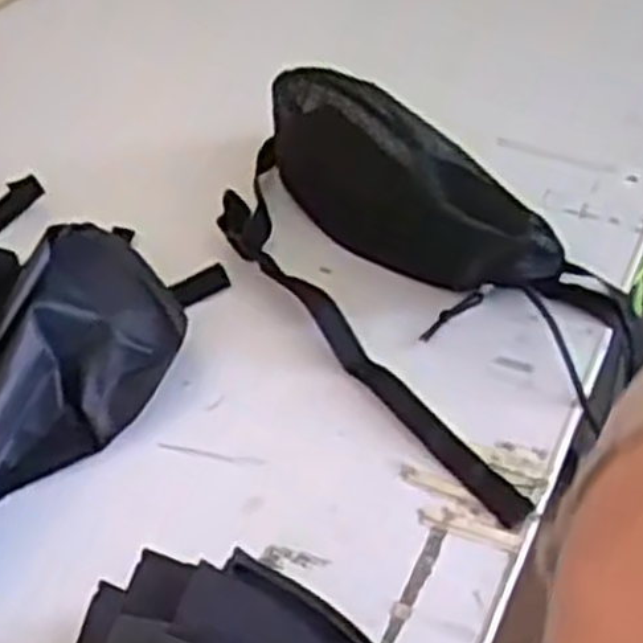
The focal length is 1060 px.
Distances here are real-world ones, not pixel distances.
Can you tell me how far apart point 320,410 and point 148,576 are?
0.750ft

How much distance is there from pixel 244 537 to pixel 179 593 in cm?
14.1

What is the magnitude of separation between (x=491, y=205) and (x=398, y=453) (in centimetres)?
23.2

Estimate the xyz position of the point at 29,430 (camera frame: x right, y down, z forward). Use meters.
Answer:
(-0.194, 0.074, 0.711)

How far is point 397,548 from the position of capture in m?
0.660

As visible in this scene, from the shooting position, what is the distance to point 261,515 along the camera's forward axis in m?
0.674

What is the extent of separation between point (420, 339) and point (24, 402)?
11.06 inches

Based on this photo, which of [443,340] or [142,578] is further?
[443,340]

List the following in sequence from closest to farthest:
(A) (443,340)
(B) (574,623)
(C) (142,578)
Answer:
(B) (574,623) → (C) (142,578) → (A) (443,340)

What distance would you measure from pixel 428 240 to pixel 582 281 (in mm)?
124

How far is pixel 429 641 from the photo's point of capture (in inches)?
24.04

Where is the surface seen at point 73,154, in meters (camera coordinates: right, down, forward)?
(-0.219, -0.147, 0.962)

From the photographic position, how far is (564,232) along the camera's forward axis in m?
0.857

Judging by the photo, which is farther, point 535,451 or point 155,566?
point 535,451

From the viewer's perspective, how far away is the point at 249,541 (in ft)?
2.181

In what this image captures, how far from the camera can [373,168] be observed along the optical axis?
0.817 m

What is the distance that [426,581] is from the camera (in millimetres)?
641

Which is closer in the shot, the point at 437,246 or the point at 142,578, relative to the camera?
the point at 142,578

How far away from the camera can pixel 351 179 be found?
83.0 cm

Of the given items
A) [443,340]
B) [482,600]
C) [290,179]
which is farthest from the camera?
[290,179]

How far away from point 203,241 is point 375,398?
206mm

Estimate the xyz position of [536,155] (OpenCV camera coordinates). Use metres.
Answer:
(0.185, -0.142, 0.914)

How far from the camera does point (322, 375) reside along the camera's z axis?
750 mm
